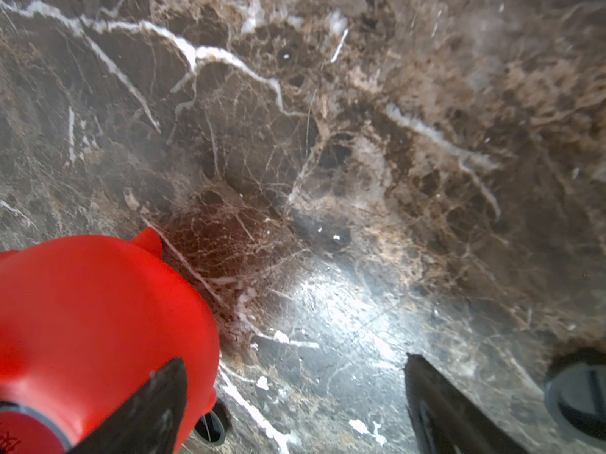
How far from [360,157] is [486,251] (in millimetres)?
64

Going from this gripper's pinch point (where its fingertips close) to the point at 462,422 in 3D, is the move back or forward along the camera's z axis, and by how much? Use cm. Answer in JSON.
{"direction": "back", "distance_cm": 2.9}

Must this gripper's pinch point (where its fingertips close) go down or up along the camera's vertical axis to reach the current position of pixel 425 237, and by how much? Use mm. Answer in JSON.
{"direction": "up", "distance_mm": 46}

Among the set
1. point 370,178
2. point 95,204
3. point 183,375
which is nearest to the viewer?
point 183,375

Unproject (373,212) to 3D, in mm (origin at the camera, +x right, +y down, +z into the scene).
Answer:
(33, -6, 120)

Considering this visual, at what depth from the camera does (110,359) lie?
10.1 centimetres

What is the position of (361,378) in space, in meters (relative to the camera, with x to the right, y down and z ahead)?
(0.032, 0.078, 0.141)

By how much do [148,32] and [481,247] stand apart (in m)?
0.202

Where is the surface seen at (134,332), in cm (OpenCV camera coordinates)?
(-7.3, 4.3, 10.8)

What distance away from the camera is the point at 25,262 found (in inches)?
4.41

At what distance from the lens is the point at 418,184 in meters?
0.111

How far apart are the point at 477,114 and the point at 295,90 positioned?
0.076 metres

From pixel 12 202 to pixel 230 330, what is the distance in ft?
0.878

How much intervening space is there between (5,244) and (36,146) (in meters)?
0.144

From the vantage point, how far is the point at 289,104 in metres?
0.124

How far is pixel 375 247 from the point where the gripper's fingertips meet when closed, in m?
0.062

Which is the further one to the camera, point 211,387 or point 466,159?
point 211,387

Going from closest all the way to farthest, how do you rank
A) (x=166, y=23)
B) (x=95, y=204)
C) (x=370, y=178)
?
(x=370, y=178), (x=166, y=23), (x=95, y=204)

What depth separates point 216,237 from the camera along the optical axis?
157 mm

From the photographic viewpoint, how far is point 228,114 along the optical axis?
136 millimetres

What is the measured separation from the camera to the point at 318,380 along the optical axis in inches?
5.98

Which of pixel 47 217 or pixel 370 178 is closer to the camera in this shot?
pixel 370 178

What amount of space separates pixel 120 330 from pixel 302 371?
0.100m

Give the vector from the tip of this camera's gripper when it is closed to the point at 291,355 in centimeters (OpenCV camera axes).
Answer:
(-0.5, 2.3, 6.0)

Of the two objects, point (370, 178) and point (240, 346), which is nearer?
point (370, 178)

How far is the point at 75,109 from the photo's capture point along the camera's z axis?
0.593ft

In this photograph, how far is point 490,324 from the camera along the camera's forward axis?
112mm
